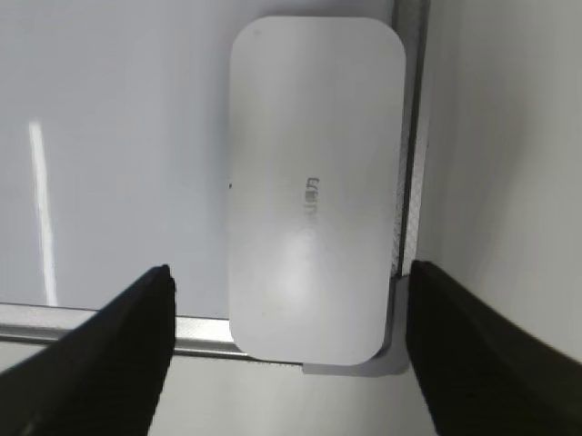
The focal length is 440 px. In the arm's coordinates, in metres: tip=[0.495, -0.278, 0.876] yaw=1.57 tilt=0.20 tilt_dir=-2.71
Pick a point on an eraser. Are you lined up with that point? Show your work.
Eraser: at (314, 182)
Spot straight below the gripper: (298, 232)
Error right in the picture ≈ 0.006 m
Error up in the picture ≈ 0.020 m
Picture right, in the arm's axes = (cos(yaw), sin(yaw)) = (cos(1.57), sin(1.57)) = (0.001, 1.000)
Picture up, in the arm's axes = (-sin(yaw), cos(yaw)) = (-1.000, 0.001)
Move = error right × picture right + error up × picture up = 0.006 × (0.001, 1.000) + 0.020 × (-1.000, 0.001) = (-0.020, 0.006) m
Target = tip + move = (0.495, -0.278) + (-0.020, 0.006) = (0.475, -0.272) m
Length of the move = √((-0.020)² + 0.006²) = 0.021 m
Lined up (within 0.02 m)? 0.021 ≥ 0.02, so no
